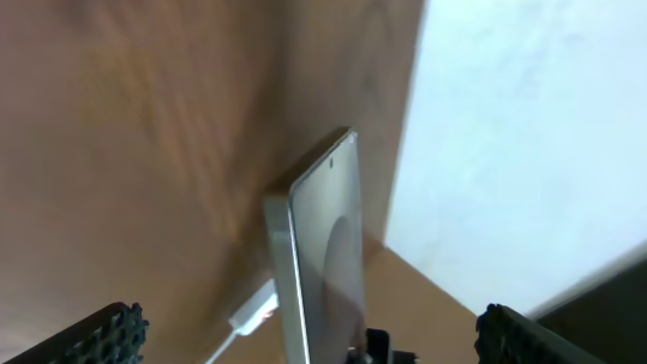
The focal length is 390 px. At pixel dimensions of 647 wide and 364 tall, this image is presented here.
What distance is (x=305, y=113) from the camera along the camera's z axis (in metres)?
0.410

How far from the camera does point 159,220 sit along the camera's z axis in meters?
0.337

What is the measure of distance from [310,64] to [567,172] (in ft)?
1.173

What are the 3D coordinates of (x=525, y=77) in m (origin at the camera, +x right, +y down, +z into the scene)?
(0.229, -0.119, 0.449)

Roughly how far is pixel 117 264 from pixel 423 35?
440mm

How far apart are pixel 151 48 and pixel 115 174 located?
0.309 feet

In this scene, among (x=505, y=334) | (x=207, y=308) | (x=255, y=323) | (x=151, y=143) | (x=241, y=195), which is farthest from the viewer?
(x=255, y=323)

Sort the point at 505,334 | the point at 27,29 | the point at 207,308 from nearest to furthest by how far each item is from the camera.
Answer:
the point at 505,334
the point at 27,29
the point at 207,308

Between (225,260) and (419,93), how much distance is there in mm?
367

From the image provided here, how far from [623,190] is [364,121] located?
317 mm

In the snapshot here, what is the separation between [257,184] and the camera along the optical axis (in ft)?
1.385

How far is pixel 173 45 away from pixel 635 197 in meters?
0.511

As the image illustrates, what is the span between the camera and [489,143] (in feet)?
1.831

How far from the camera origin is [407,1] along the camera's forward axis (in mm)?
433

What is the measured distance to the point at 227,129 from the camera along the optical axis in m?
0.333

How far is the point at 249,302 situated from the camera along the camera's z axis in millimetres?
589

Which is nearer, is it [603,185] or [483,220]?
[603,185]

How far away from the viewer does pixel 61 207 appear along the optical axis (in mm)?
255

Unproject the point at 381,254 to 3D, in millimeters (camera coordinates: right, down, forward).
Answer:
(159, 200, 1084)

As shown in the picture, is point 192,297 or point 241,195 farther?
point 192,297

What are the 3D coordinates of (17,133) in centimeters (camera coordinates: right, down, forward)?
(-16.8, -2.6, 20.7)

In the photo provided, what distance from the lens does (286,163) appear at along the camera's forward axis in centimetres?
44.3
